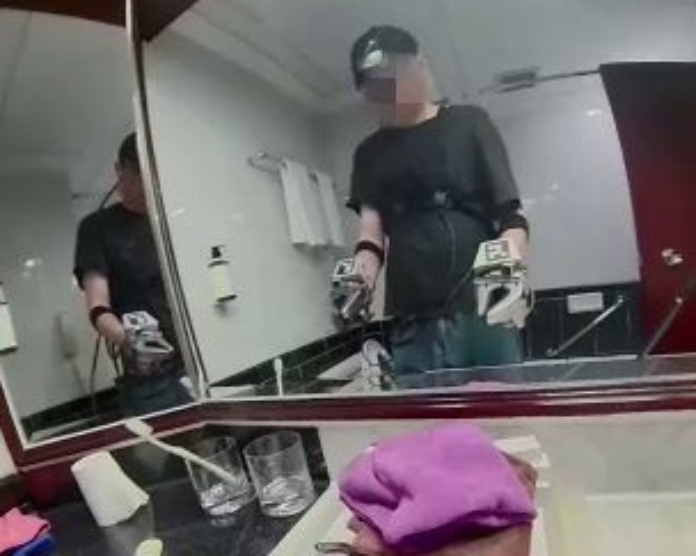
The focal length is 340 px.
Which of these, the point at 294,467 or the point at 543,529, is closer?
the point at 543,529

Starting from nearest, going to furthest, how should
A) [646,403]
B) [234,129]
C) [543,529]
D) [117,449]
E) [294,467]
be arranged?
[543,529] < [646,403] < [294,467] < [117,449] < [234,129]

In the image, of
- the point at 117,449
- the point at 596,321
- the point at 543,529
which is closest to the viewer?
the point at 543,529

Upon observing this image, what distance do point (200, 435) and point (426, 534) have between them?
470 millimetres

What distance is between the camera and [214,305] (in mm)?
1012

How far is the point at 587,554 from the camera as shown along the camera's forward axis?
203 millimetres

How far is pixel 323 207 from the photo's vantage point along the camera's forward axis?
5.547ft

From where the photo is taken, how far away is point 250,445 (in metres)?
0.410

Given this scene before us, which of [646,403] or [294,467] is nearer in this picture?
[646,403]

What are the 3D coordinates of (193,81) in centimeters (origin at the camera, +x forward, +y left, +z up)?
(116.0, 52.9, 72.1)

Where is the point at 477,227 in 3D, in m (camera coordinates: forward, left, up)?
(0.947, -0.353, 0.149)

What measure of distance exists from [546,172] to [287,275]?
1.795 meters

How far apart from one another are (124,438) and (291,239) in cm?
107.9

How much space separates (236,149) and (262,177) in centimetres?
14.9

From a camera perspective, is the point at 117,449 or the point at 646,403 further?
the point at 117,449

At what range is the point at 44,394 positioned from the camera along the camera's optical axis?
1.263 m

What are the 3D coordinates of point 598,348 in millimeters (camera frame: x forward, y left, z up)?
(2122, -1798, -408)

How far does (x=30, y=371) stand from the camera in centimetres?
124.0

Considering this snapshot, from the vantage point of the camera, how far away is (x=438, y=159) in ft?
3.172

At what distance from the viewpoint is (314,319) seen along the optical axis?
152.0 centimetres

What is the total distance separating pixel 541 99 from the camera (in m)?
2.060

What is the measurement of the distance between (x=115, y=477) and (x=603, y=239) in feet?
8.608

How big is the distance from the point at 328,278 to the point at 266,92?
0.916 metres
